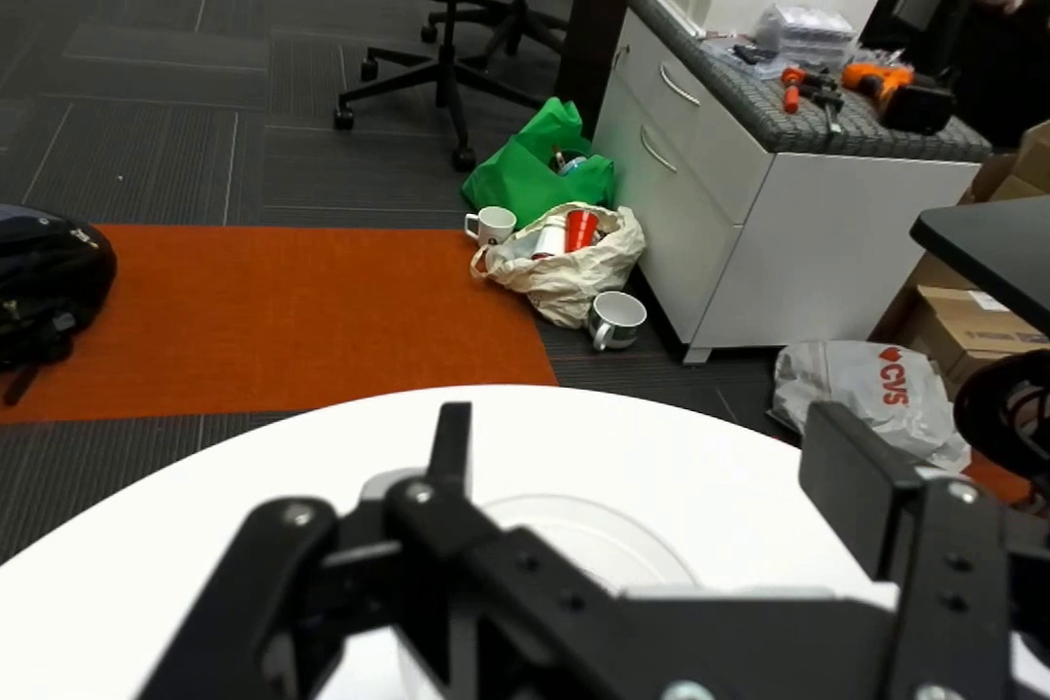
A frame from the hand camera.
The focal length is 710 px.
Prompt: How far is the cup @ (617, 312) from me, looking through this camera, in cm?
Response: 155.5 cm from the camera.

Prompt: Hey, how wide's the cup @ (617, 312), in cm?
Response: The cup @ (617, 312): about 11.2 cm.

